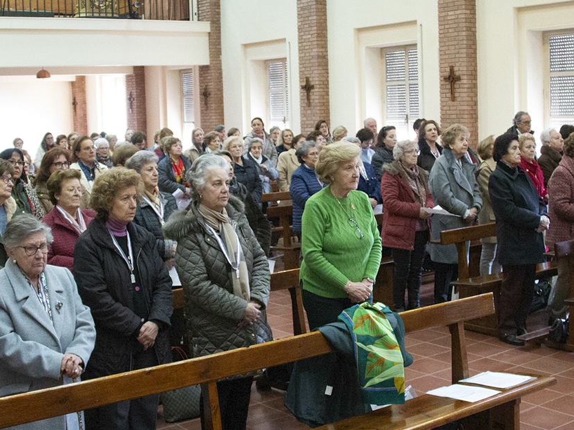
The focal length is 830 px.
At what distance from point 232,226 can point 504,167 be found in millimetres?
2854

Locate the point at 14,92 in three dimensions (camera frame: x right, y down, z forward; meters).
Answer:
(-7.39, -3.33, 21.91)

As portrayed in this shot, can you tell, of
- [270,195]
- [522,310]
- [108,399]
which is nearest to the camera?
[108,399]

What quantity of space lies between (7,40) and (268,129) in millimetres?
5441

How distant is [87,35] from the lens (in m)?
15.5

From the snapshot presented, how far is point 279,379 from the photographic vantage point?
5574mm

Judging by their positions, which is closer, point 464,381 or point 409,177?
point 464,381

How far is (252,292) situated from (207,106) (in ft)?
45.2

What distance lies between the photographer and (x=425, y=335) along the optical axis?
273 inches

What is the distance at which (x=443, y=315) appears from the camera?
14.6 ft

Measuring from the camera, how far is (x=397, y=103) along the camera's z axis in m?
14.3

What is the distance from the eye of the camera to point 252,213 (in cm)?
800

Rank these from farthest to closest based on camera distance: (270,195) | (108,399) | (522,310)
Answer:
(270,195) > (522,310) > (108,399)

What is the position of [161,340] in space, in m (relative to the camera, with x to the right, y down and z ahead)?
(-0.63, 0.63, 4.09)

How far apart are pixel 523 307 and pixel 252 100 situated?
436 inches

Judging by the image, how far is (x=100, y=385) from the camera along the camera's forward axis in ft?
10.9

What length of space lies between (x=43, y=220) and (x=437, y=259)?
3.53 meters

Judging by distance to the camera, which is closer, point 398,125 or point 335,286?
point 335,286

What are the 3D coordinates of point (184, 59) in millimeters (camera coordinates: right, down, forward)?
(-2159, -3272, 17166)

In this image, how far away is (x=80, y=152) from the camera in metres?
6.95

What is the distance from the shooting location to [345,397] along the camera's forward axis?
4299 mm

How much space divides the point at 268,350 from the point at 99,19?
1292 cm
